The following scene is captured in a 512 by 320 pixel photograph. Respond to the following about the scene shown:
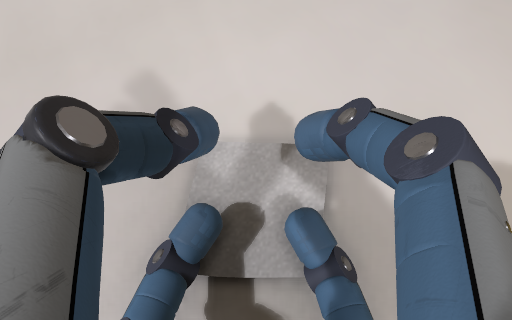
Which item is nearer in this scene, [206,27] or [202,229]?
[202,229]

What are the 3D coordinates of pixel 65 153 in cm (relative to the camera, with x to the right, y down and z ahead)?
(-3.6, -0.1, 6.3)

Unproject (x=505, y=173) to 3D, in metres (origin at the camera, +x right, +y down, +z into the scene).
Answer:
(0.140, 0.008, 0.187)

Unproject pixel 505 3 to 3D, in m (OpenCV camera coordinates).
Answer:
(0.174, -0.109, 0.232)

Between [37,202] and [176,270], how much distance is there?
8.9 centimetres

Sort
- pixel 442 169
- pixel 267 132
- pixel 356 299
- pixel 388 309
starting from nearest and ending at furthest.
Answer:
pixel 442 169 → pixel 356 299 → pixel 388 309 → pixel 267 132

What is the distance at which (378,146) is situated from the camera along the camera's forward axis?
3.24 inches

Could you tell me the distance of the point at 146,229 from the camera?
0.173 m

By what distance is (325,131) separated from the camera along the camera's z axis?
0.109 m

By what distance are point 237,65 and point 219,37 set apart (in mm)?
25

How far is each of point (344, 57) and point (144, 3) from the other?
0.460 feet

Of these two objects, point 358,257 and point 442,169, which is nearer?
point 442,169

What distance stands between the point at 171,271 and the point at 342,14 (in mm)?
195

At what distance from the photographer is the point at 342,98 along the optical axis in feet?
0.666

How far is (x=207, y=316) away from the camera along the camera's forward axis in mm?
159

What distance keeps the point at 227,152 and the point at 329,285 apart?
0.088 m

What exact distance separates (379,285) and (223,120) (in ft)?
0.400

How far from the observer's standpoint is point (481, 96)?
20.5 cm

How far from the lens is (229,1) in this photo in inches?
9.03

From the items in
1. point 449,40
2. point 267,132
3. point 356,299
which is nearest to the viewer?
point 356,299

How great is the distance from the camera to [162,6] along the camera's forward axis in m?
0.227

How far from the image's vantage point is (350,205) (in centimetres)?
17.9

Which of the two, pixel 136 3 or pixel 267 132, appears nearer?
pixel 267 132
